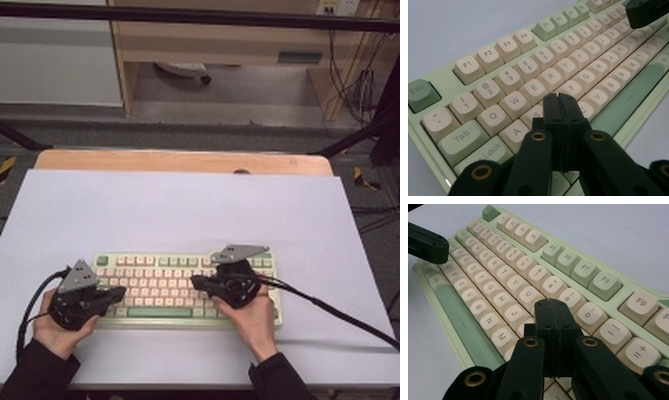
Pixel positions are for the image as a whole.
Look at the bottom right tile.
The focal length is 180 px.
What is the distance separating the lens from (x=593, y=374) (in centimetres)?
5.2

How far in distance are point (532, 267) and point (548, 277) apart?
0.019m

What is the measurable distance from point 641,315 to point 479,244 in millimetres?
174

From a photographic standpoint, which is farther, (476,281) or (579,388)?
(476,281)

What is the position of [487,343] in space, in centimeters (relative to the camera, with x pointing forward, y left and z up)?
(13.3, 3.9, -3.2)

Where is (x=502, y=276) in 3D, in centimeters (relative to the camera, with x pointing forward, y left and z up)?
(16.4, 3.3, 2.4)

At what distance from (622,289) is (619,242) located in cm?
9.3

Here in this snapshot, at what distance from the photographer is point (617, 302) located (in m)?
0.129

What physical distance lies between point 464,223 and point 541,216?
135 mm

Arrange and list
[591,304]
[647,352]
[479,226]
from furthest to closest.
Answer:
[479,226]
[591,304]
[647,352]

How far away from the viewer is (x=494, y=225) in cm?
22.1

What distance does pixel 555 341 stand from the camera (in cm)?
7.3

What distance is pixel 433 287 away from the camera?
181mm

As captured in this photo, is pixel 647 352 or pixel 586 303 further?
pixel 586 303

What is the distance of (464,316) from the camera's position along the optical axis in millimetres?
150

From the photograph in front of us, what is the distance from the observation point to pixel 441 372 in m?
0.156

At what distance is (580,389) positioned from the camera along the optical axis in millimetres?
63
